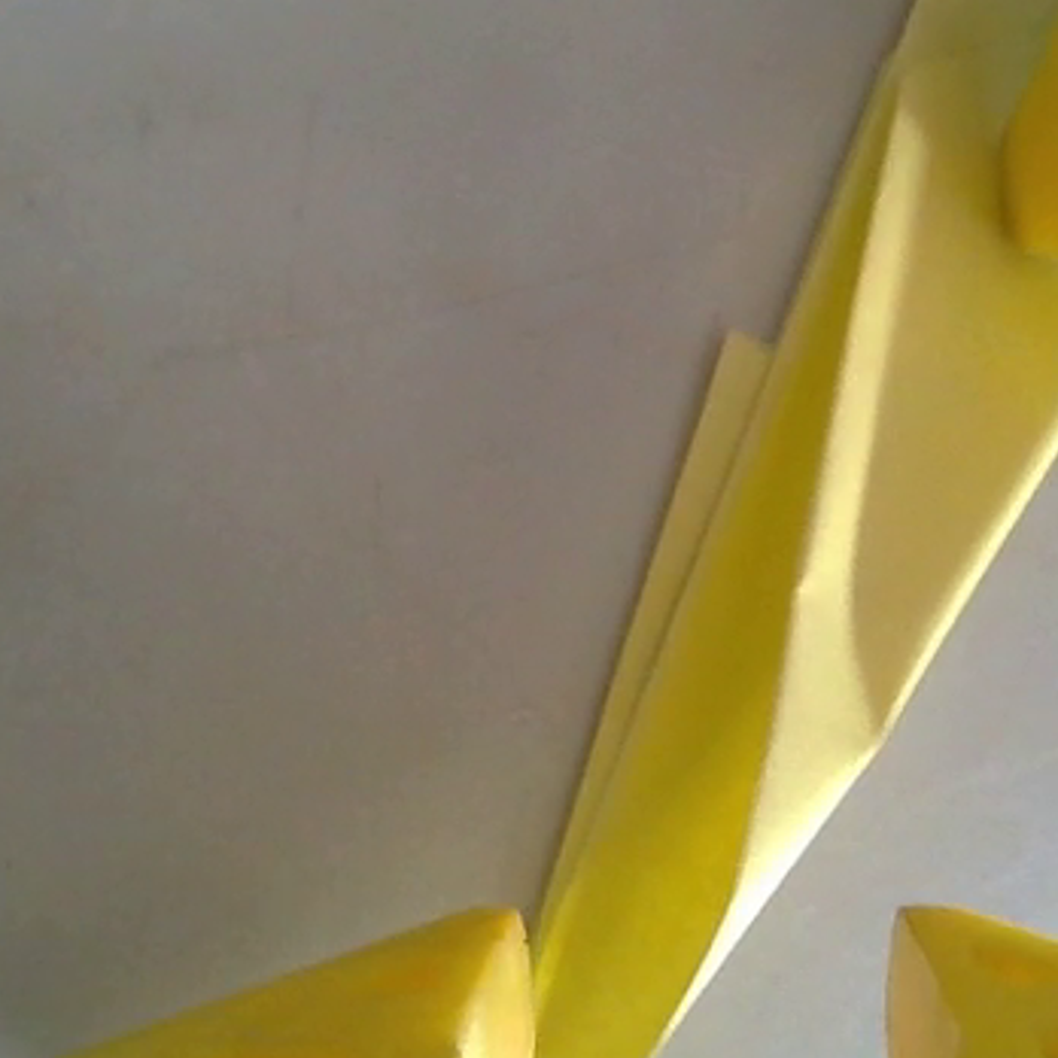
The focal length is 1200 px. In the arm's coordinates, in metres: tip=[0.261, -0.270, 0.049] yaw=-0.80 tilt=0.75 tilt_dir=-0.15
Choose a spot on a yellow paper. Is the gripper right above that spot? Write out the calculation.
Yellow paper: at (940, 360)
Spot straight below the gripper: (503, 863)
Offset right in the image ≈ 0.059 m
Offset up in the image ≈ 0.053 m
Image right, in the arm's axes = (cos(yaw), sin(yaw)) = (cos(-0.80), sin(-0.80)) = (0.697, -0.717)
Image up, in the arm's axes = (-sin(yaw), cos(yaw)) = (0.717, 0.697)
Move = offset right × image right + offset up × image up = 0.059 × (0.697, -0.717) + 0.053 × (0.717, 0.697) = (0.079, -0.005) m
New position = tip + move = (0.261, -0.270) + (0.079, -0.005) = (0.340, -0.275) m
Distance to move = √(0.079² + (-0.005)²) = 0.079 m
Lined up (within 0.02 m)? 0.079 ≥ 0.02, so no
